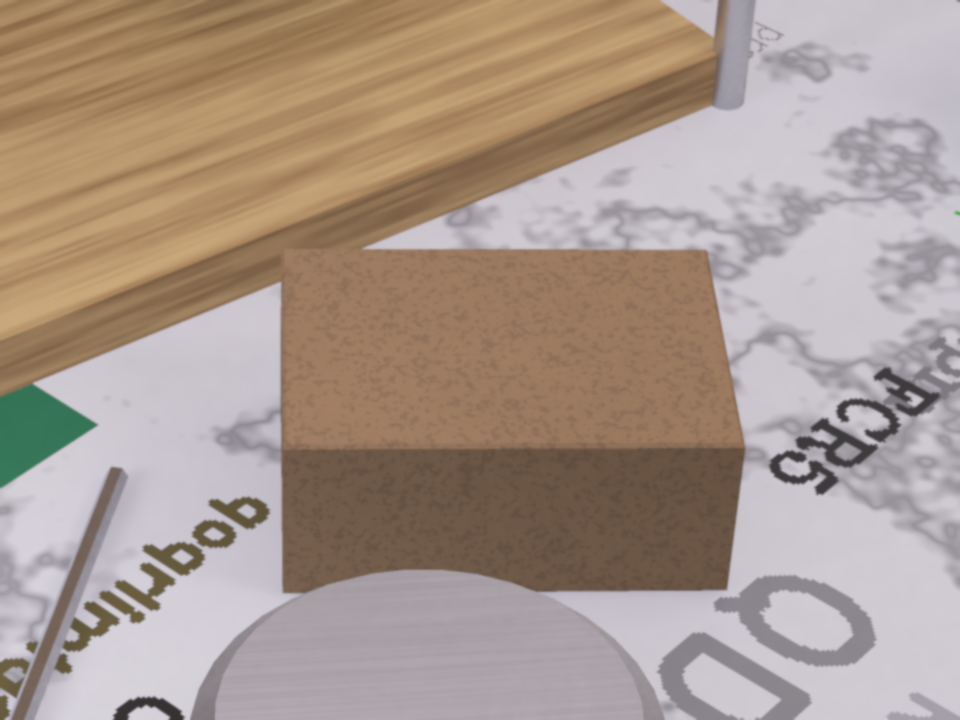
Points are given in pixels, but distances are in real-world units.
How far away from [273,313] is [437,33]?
0.358 feet

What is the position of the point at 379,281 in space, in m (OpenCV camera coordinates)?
(-0.022, -0.017, 0.664)

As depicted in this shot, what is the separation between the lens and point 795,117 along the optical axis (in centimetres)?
79.7

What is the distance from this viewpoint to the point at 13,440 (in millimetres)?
681

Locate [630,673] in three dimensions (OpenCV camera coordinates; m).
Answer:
(0.024, 0.049, 0.474)

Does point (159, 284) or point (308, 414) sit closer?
point (308, 414)

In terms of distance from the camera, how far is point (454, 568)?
0.642m

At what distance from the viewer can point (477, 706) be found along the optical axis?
1.531ft

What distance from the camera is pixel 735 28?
2.566 feet

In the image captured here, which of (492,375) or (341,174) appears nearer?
(492,375)

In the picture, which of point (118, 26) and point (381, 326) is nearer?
point (381, 326)

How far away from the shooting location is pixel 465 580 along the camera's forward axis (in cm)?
48.9

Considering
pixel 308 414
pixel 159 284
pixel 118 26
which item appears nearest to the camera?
pixel 308 414

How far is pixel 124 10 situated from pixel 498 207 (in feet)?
0.383

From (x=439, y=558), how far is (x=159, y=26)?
0.210 meters

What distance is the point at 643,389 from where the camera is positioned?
638mm

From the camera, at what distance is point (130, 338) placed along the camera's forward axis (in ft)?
2.326

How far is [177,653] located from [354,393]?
65 mm

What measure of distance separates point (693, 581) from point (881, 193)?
162mm

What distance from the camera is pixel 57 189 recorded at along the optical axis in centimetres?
73.0

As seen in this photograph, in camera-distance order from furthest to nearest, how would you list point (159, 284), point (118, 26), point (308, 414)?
point (118, 26) > point (159, 284) > point (308, 414)

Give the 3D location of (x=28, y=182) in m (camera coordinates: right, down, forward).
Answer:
(-0.109, -0.043, 0.731)

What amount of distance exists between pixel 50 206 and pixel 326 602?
264 millimetres
